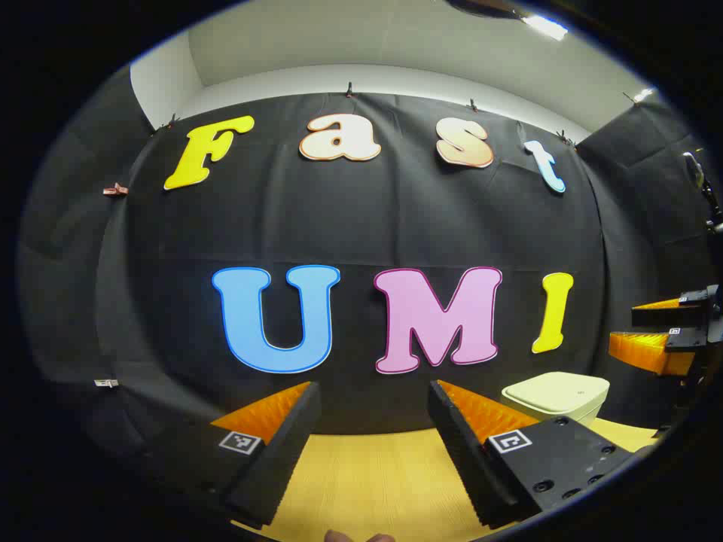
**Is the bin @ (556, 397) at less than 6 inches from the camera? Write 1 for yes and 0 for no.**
0

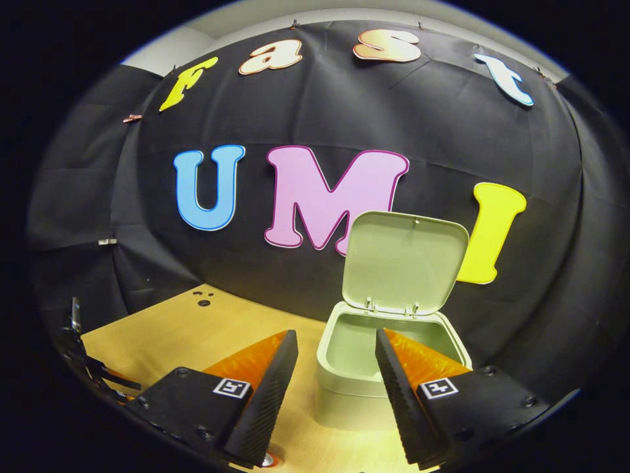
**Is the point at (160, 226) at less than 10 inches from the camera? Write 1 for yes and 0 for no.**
0

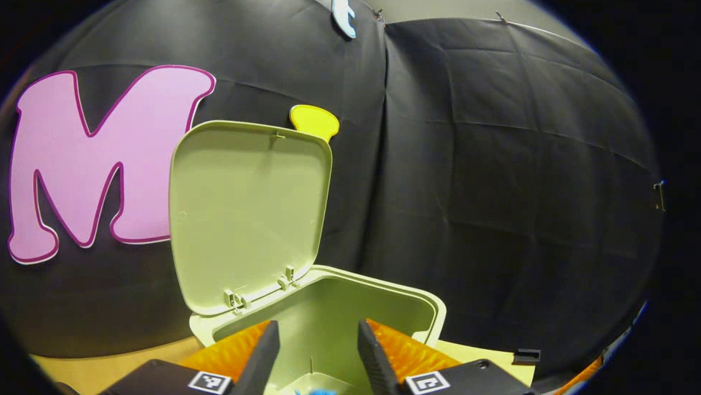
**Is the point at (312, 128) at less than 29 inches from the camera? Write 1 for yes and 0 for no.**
1

